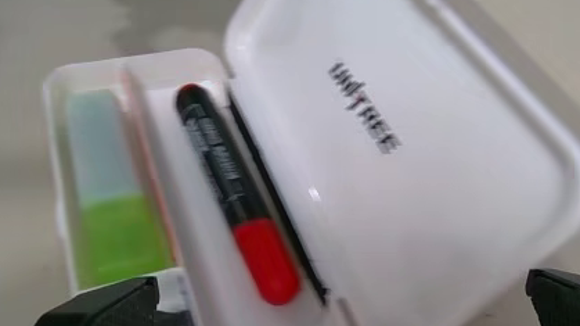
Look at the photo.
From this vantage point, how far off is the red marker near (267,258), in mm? 211 mm, roughly.
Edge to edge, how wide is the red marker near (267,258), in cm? Close to 1.7 cm.
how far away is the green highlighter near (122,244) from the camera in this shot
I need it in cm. Close to 21.2 cm.
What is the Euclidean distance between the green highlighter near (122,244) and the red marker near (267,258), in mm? About 57 mm apart.
